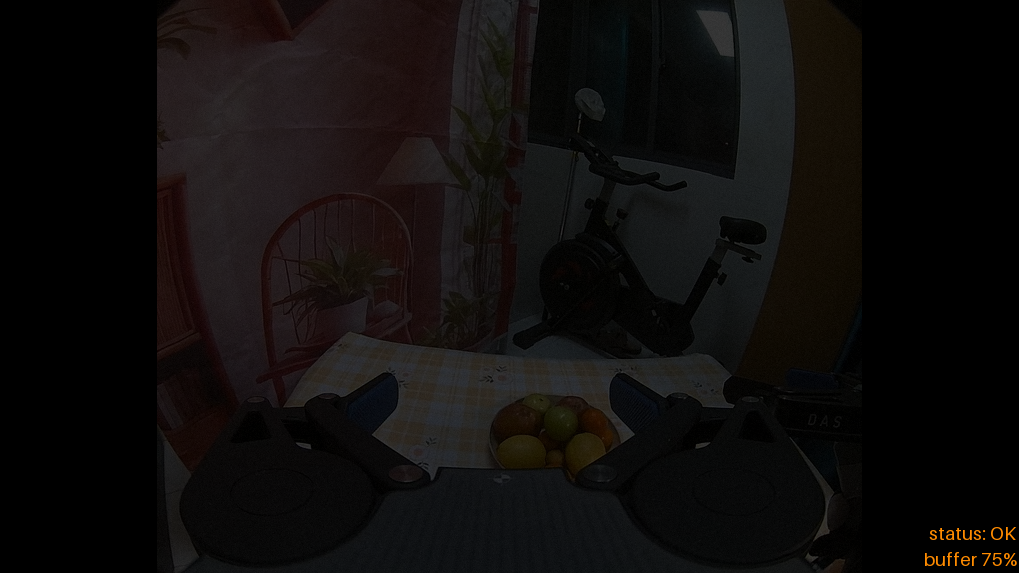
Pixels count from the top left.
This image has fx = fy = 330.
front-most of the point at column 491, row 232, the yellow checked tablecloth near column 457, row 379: The yellow checked tablecloth near column 457, row 379
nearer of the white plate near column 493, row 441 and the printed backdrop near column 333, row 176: The white plate
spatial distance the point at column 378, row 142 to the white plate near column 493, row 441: 641 mm
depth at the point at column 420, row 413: 499 mm
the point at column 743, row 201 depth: 1140 mm
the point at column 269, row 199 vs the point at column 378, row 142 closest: The point at column 269, row 199
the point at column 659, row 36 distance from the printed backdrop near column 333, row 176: 1861 mm
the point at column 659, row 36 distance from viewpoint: 1245 mm
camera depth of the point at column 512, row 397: 560 mm
